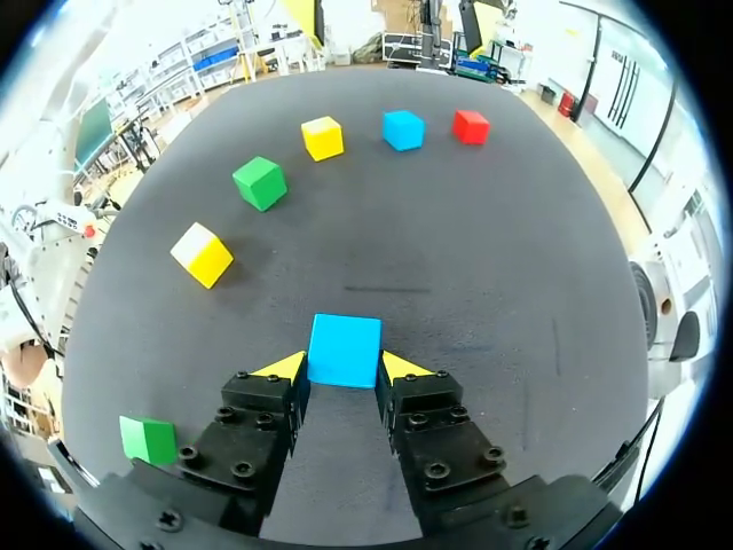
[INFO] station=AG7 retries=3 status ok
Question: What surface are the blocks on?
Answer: They are on a dark grey tabletop.

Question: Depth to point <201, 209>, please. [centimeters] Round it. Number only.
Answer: 20

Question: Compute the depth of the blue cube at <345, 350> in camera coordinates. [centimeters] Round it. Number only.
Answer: 10

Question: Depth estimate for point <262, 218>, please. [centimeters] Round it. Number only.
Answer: 18

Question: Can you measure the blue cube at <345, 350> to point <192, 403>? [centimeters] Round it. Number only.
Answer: 12

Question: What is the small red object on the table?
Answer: A red cube

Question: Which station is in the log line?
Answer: AG7

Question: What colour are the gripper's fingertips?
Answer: Yellow

